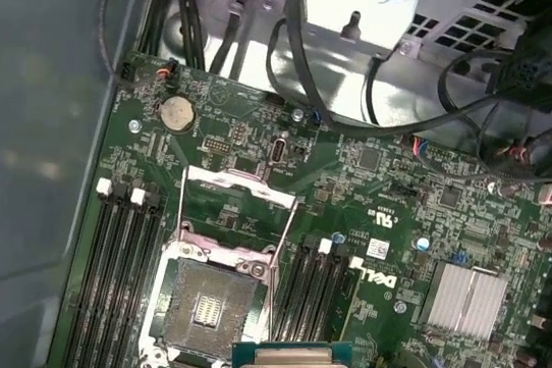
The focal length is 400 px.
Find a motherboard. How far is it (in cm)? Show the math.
Position in the image: (380, 254)
Endpoints: (77, 249), (530, 361)
Apparent size = sqrt((530 - 77)^2 + (361 - 249)^2) = 467 px
Physical size: about 30.6 cm
Depth = focal length * physical size / apparent size = 400 * 30.6 / 467 = 26.2 cm
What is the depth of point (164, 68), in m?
0.227
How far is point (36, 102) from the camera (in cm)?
17.2
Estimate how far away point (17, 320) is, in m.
0.214
